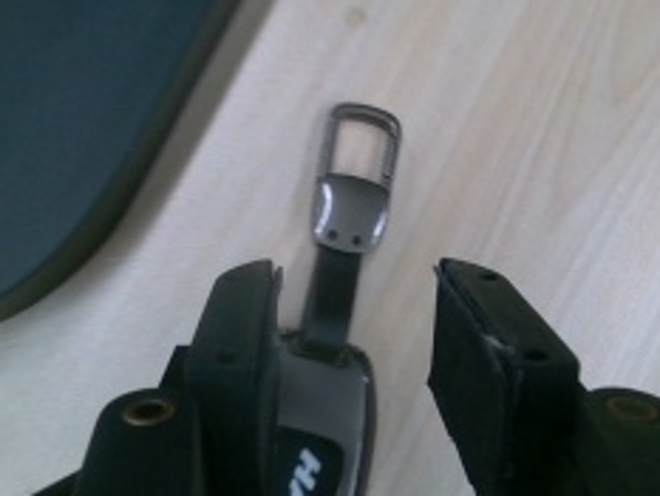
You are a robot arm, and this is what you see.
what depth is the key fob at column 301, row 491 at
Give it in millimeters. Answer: ~150 millimeters
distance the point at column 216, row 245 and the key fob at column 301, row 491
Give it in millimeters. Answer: ~69 millimeters
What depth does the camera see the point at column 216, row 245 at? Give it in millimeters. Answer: ~170 millimeters
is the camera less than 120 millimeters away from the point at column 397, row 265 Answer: no
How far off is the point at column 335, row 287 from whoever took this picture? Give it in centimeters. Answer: ~16.3 centimeters
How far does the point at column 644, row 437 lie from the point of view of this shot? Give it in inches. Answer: ~2.6 inches
